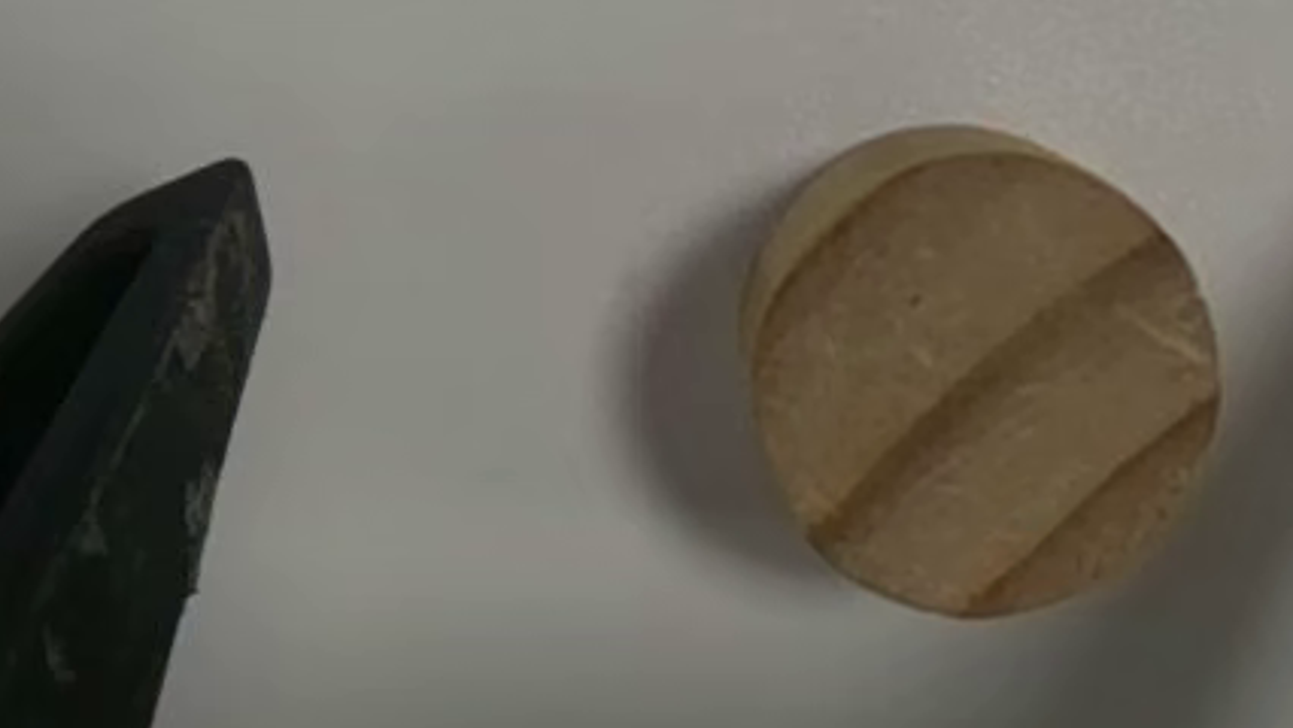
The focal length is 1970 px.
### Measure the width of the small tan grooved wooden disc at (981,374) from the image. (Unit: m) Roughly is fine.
0.03 m.

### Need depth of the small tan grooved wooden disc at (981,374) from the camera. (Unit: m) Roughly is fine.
0.13 m.

